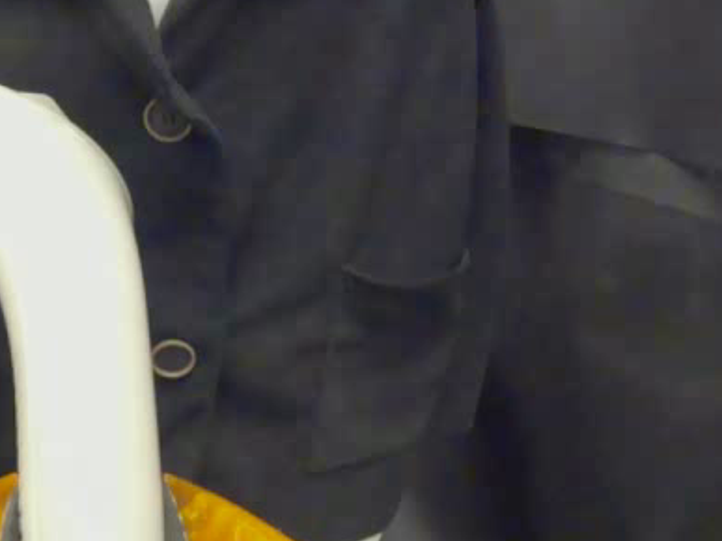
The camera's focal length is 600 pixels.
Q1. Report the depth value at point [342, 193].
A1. around 28.9 centimetres

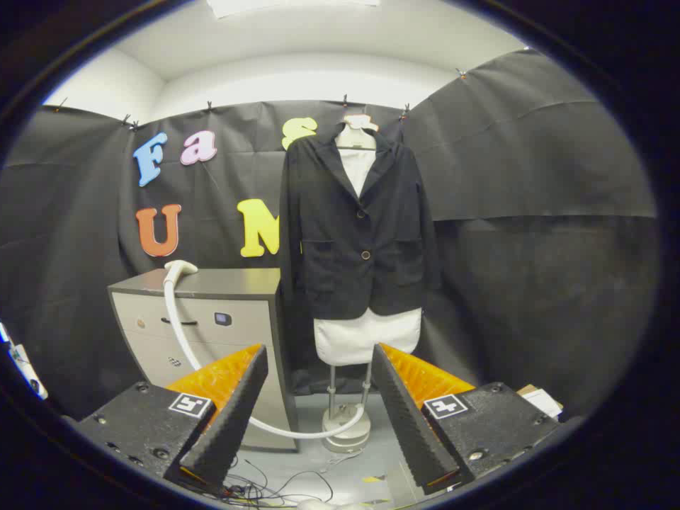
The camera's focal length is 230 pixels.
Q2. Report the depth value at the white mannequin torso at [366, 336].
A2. around 59.4 centimetres

